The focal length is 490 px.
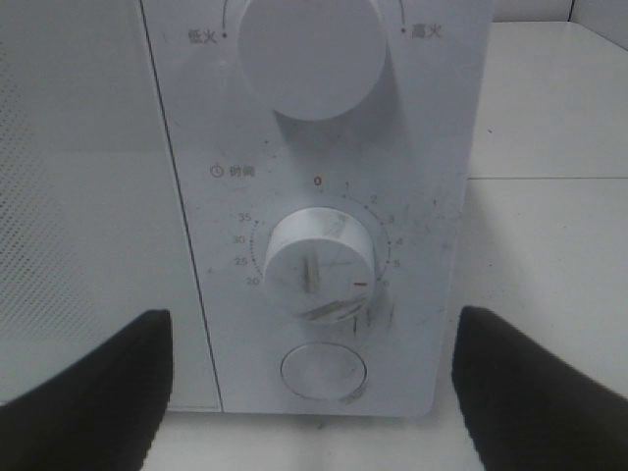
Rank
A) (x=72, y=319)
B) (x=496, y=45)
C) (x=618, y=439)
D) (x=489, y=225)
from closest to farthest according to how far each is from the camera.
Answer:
(x=618, y=439) < (x=72, y=319) < (x=489, y=225) < (x=496, y=45)

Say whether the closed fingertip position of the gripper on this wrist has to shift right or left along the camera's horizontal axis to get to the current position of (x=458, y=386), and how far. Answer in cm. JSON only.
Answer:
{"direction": "right", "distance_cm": 3.5}

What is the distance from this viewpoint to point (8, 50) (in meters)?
0.142

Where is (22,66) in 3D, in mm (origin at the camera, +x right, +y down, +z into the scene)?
(-85, -44, 144)

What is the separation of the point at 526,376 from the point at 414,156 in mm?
79

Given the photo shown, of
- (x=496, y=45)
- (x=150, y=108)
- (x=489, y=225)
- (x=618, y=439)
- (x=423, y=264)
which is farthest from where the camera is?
(x=496, y=45)

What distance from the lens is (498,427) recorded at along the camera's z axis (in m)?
0.098

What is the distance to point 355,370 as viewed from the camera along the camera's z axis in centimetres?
20.4

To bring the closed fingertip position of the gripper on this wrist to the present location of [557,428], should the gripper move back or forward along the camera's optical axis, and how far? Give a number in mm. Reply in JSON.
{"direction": "back", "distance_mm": 43}

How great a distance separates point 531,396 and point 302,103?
0.084 metres

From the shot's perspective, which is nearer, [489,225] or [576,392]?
[576,392]

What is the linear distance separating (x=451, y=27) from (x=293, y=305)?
0.097 meters

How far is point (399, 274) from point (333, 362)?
52 millimetres

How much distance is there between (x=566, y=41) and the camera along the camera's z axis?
85.2 cm

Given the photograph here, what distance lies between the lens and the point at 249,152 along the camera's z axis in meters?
0.153

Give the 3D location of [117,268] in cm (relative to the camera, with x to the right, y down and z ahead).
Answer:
(-7.3, 1.9, 18.3)

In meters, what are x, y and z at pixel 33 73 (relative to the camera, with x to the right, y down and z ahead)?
(-0.082, -0.042, 0.145)

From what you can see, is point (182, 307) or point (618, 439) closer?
point (618, 439)

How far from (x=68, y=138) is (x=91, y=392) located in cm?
10.2

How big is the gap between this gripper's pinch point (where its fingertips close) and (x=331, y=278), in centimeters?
3.9

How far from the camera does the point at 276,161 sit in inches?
6.08

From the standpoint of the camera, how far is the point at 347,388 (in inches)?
8.27

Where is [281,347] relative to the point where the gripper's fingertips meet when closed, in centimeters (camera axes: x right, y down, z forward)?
(-1.3, 2.2, 7.9)

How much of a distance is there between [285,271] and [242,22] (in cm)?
7.6

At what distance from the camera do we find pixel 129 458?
0.308 feet

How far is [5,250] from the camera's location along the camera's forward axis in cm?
18.2
